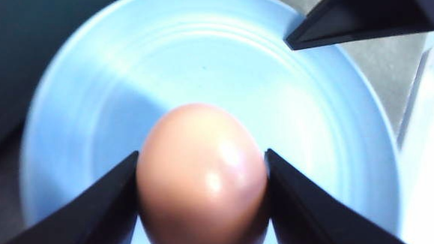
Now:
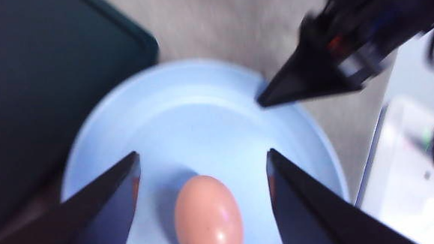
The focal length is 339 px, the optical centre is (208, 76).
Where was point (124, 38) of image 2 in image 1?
out of view
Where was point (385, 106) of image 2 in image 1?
[427, 51]
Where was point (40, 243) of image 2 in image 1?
on the gripper
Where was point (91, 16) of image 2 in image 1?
out of view
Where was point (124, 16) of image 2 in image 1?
out of view
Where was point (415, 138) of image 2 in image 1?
out of view
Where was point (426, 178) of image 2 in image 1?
out of view
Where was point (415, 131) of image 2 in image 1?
out of view
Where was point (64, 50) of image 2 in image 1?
out of view
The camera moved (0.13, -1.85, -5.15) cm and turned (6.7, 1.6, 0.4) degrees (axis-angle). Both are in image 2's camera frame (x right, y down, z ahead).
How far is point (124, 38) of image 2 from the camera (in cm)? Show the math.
Same point in image 1: out of view, so can't triangulate
Depth: about 33.3 cm
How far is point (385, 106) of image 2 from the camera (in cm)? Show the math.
Same point in image 1: (427, 51)
Lens distortion: small
Without the rotation = (427, 51) rotated by (-6.7, -1.6, -0.4) degrees = (413, 89)
Disparity in x = 413 - 385 = 28 px
Pixels from centre = 413 - 208 = 205 px
Depth = (focal length * move right - pixels from centre * move ahead) / disparity = (339 * 0.13 - 205 * (-5.15)) / 28 = (44.07 - (-1055.75)) / 28 = 1099.82 / 28 = 39.3 cm
